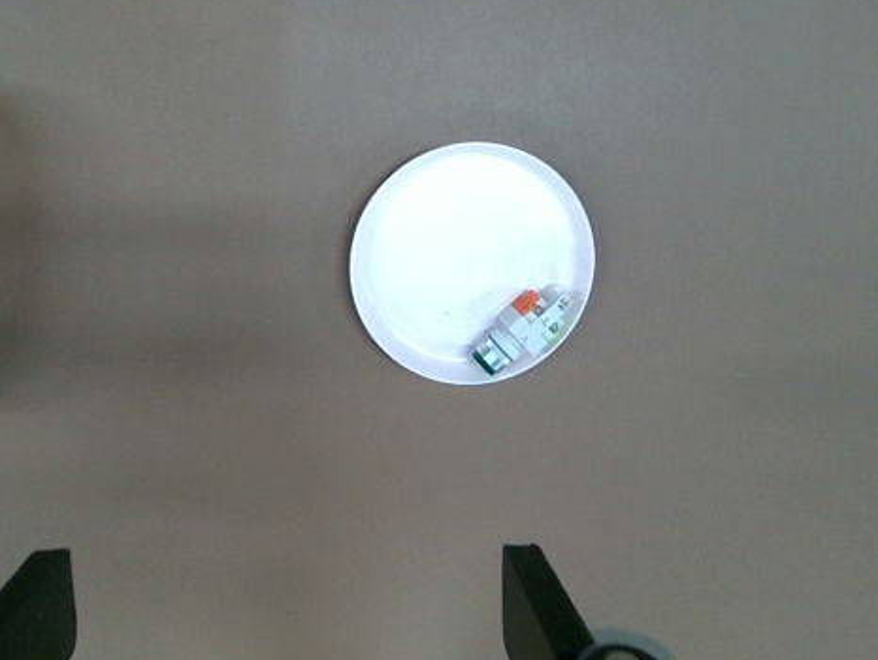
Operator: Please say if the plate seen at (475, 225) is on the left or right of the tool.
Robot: right
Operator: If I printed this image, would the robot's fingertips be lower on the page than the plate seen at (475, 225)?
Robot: yes
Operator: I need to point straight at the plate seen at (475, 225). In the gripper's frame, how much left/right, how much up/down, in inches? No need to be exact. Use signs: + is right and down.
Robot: 5, -3
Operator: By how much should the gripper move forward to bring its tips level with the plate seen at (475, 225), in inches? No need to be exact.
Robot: 16
